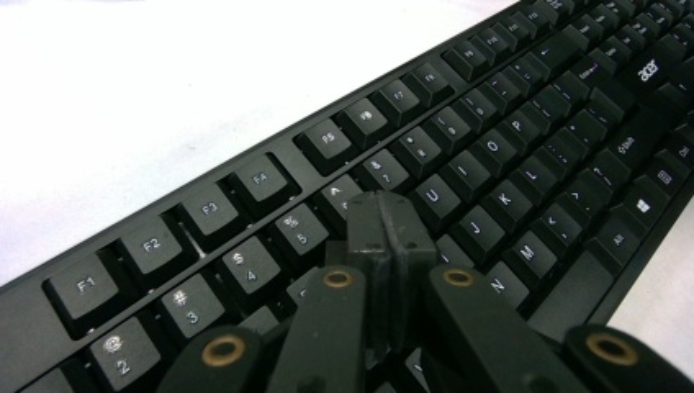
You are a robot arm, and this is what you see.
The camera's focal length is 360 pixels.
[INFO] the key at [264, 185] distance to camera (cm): 11.7
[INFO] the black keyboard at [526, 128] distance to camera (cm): 15.3
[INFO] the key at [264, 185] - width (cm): 1.6
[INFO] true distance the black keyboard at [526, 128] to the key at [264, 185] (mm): 114
